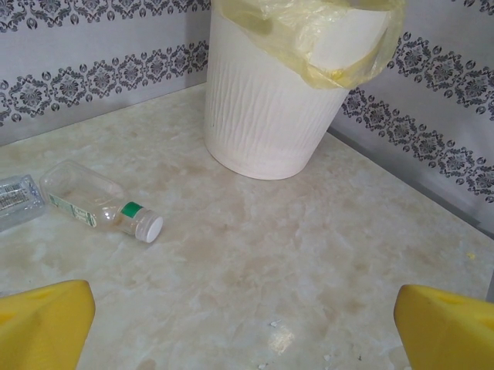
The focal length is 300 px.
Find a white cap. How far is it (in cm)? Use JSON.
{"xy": [150, 229], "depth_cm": 39.0}
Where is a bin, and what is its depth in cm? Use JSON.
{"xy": [270, 116], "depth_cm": 44.3}
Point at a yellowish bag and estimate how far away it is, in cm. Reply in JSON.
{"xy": [320, 68], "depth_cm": 37.8}
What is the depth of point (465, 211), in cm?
61.9
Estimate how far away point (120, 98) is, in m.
0.598
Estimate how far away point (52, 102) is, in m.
0.504
